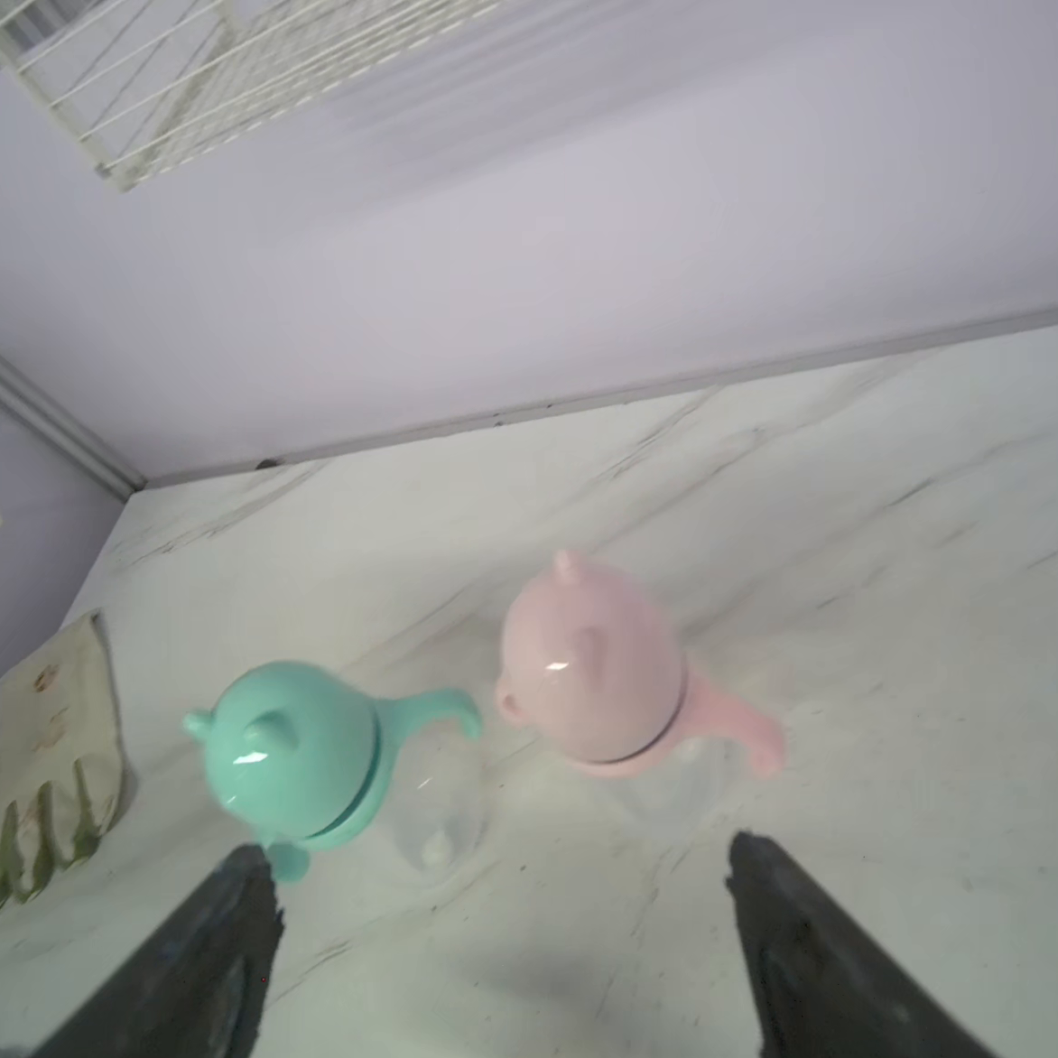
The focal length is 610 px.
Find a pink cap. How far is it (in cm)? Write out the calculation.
Position in the image: (600, 682)
Edges: (571, 759), (679, 650)
Apparent size = sqrt((679 - 571)**2 + (759 - 650)**2) = 153 px
Actual size ~ 5.5 cm
Depth = focal length * actual size / apparent size = 610 * 5.5 / 153 = 21.9 cm
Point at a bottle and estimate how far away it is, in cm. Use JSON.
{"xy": [329, 761], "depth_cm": 25.4}
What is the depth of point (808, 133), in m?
0.372
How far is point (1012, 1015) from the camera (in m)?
0.251
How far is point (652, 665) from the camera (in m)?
0.215
